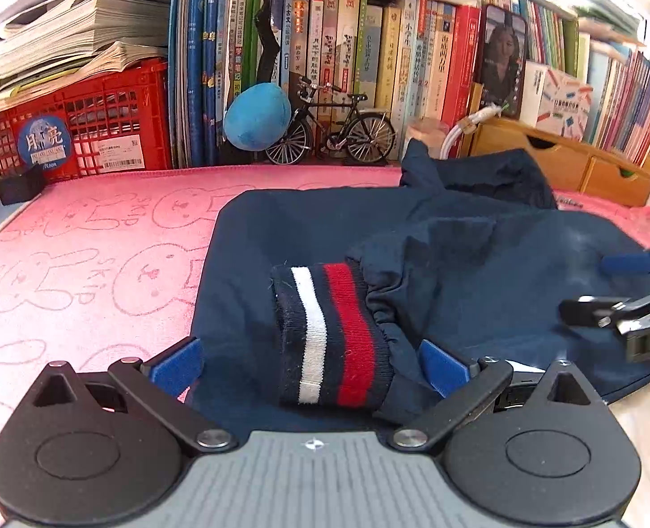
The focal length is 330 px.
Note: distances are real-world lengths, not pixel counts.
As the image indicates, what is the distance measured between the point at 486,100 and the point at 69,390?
49.6 cm

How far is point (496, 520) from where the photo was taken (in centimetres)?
3.6

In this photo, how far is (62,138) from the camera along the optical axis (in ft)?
0.972

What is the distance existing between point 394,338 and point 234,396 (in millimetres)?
76

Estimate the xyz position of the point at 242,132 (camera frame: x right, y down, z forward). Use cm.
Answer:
(-8.3, -13.3, 31.3)

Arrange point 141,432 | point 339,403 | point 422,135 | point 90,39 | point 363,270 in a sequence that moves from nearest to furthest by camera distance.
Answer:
point 141,432 → point 339,403 → point 363,270 → point 90,39 → point 422,135

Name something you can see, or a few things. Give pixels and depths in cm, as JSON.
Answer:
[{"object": "green book", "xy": [358, 59], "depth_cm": 34.8}, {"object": "cuff", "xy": [337, 333], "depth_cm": 14.2}, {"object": "model bicycle", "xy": [337, 125], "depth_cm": 38.0}, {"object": "pink rabbit-print mat", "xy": [92, 248], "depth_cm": 23.3}, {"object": "navy garment", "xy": [471, 256], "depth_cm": 21.1}, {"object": "red crate", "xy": [82, 122], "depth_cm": 29.1}]

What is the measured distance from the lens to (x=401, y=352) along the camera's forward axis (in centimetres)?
14.2

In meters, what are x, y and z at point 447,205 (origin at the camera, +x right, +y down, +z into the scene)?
(0.100, -0.047, 0.257)

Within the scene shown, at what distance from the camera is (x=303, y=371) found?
137 mm

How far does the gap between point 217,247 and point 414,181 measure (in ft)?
0.586

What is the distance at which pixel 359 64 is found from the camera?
351mm

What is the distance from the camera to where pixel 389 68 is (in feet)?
1.192

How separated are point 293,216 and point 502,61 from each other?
379 millimetres

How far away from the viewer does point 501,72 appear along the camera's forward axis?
0.360 meters

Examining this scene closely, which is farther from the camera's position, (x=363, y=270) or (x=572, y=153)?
(x=572, y=153)

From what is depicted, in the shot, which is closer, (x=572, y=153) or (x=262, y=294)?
(x=262, y=294)

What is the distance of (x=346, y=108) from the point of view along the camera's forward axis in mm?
369
